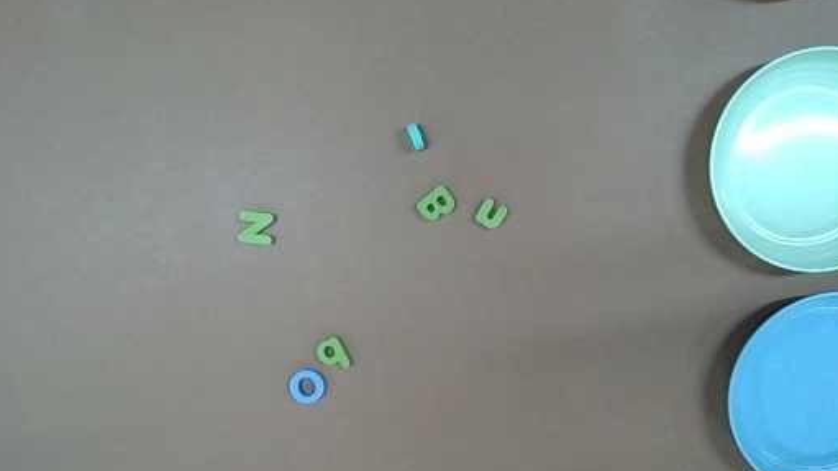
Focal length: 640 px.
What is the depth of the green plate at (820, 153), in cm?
57.3
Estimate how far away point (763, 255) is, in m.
0.575
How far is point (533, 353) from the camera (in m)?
0.607
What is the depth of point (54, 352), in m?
0.611
